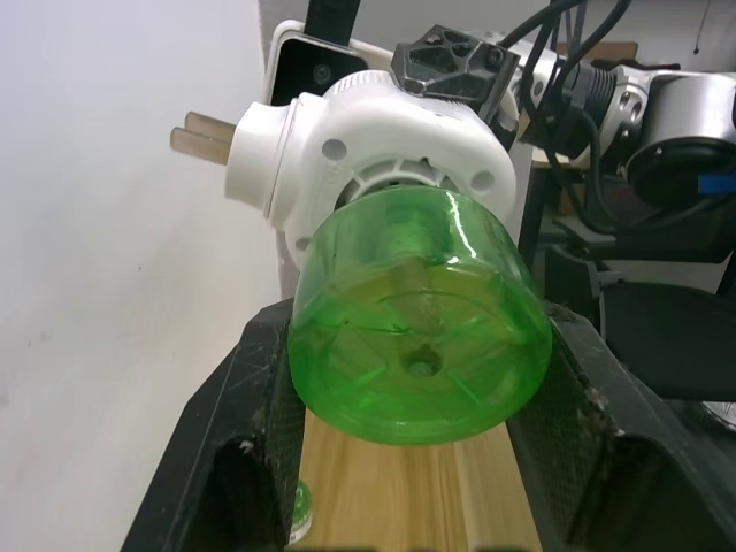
Input: From the viewpoint of this shot, is the point at [276, 363] under 30 millimetres away? Reply YES or NO.
Output: NO.
Input: Give me the depth of the point at [67, 401].
Output: The point at [67, 401] sits about 253 millimetres away.
Input: Which sits in front relative to the camera, the point at [539, 122] or the point at [444, 144]?
Output: The point at [444, 144] is closer.
Input: The point at [580, 135] is less than 540 millimetres from camera, true? Reply YES or NO.
Output: YES.
Input: Please tell me the depth of the point at [580, 437] as seen from the camera.
Output: Looks like 63 millimetres.
Input: Could you estimate how far the point at [99, 354] is from the camera?
Output: It's about 281 millimetres away.
Input: The point at [99, 354] and the point at [580, 135]: distance?
Output: approx 325 millimetres
